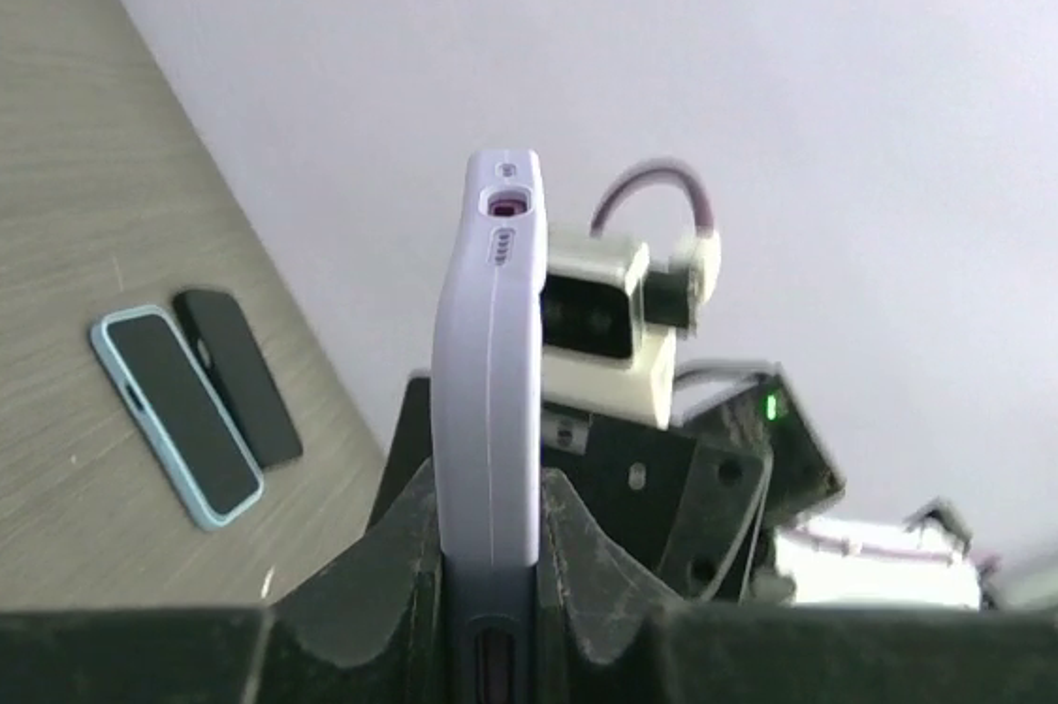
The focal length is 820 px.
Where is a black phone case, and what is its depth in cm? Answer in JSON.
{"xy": [211, 315], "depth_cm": 62.7}
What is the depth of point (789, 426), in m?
0.327
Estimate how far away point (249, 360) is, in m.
0.648
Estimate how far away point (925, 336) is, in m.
0.783
